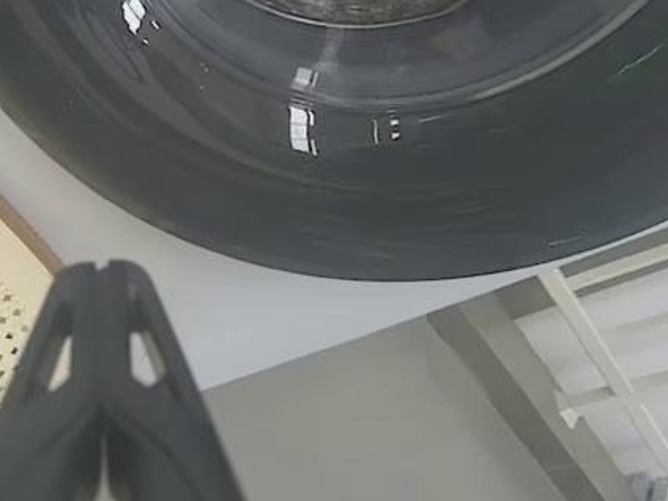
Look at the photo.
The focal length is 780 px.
[request] Give the depth of the spot at pixel [482, 204] relative to the camera. [m]
[reply] 0.423
[request] Give the depth of the spot at pixel [635, 73] relative to the camera. [m]
[reply] 0.396
[request] Give the depth of the spot at pixel [645, 383] relative to the camera. [m]
[reply] 1.798
[request] Give the depth of the spot at pixel [378, 200] relative to the camera. [m]
[reply] 0.425
[request] Give the depth of the spot at pixel [348, 309] relative to the camera. [m]
[reply] 0.548
[request] Give the depth of the spot at pixel [538, 374] relative to the camera. [m]
[reply] 1.758
[request] the depth at the spot at pixel [148, 202] (m)?
[reply] 0.412
